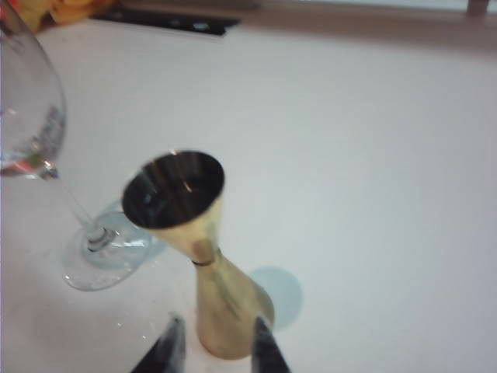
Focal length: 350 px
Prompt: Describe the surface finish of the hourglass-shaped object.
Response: It has a smooth, shiny metallic finish.

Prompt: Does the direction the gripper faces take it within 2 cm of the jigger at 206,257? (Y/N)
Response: N

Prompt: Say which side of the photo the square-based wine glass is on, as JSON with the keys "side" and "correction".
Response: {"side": "left", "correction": "The glass has a round base, not a square one."}

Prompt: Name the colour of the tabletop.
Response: The tabletop is white.

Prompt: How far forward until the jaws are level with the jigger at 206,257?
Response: about 6.1 cm

